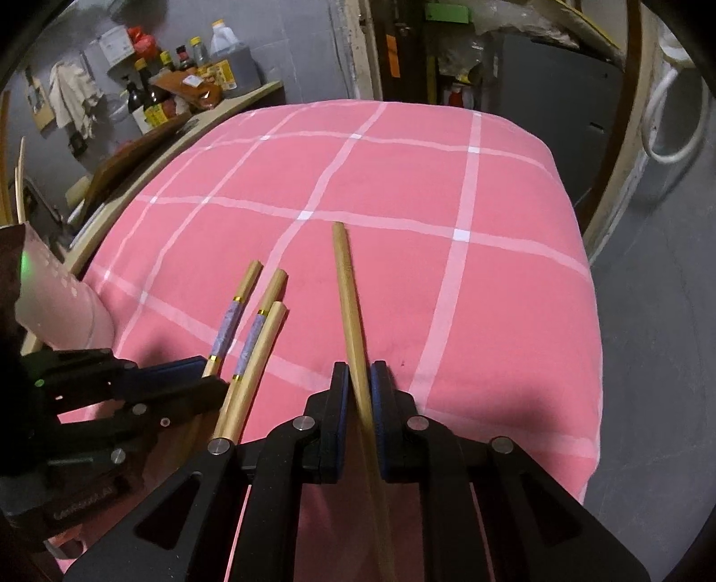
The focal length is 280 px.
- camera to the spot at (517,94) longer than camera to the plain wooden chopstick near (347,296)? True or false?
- true
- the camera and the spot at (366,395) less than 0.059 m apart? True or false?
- false
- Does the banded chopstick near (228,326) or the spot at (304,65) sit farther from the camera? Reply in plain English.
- Out of the banded chopstick near (228,326) and the spot at (304,65), the one further from the camera is the spot at (304,65).
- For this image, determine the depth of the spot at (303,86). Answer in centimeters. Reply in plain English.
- Relative to the camera, the spot at (303,86) sits at a depth of 56.8 cm.
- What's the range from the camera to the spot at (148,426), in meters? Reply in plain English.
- Along the camera's viewing axis, the spot at (148,426) is 0.084 m out.
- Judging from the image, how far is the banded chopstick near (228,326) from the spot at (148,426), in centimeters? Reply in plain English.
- The vector from the banded chopstick near (228,326) to the spot at (148,426) has a length of 7.4 cm.
